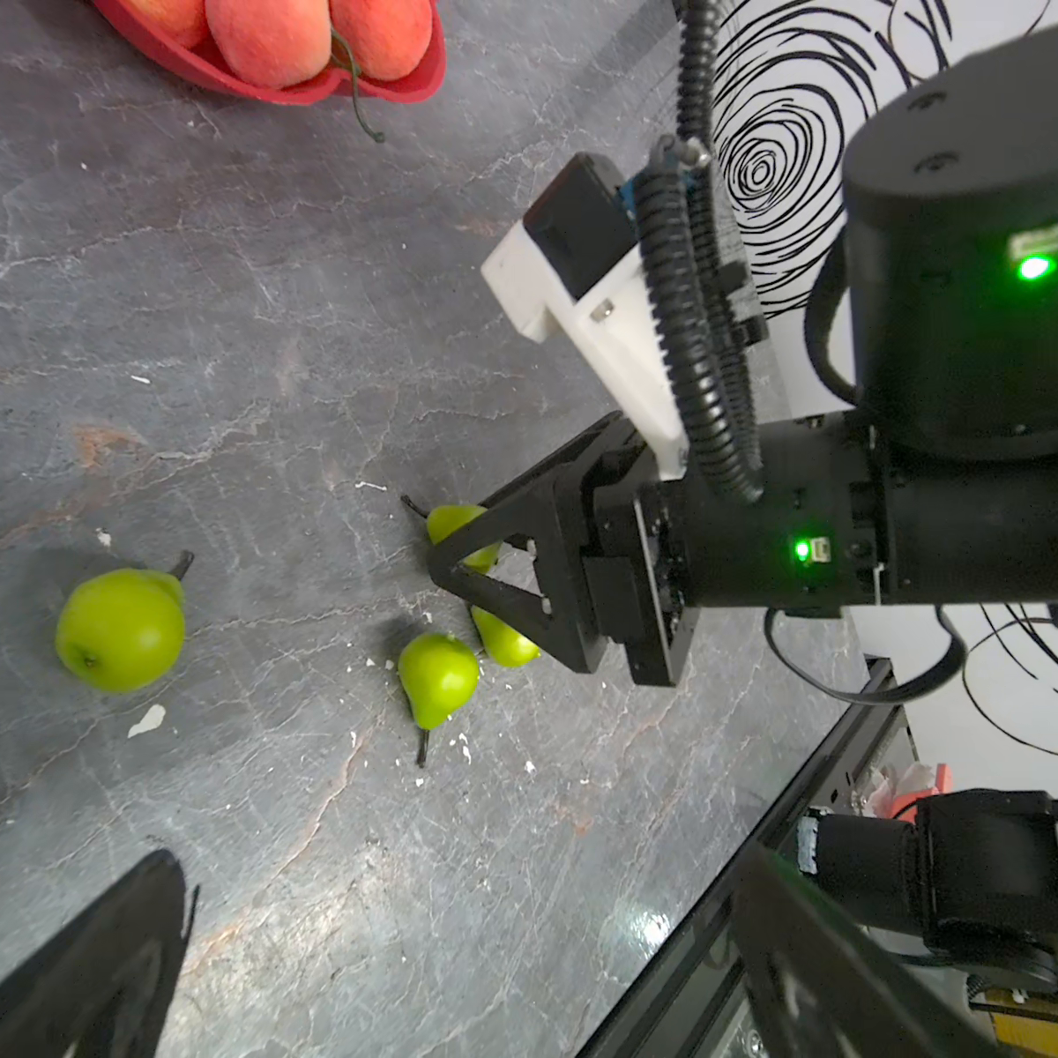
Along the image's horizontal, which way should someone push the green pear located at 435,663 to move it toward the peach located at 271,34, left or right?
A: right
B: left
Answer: B
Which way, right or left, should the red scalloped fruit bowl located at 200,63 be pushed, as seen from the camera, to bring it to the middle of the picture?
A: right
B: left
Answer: A
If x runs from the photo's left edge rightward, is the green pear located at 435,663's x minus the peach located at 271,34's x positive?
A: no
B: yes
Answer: B
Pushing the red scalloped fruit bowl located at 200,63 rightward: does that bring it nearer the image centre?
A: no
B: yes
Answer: B
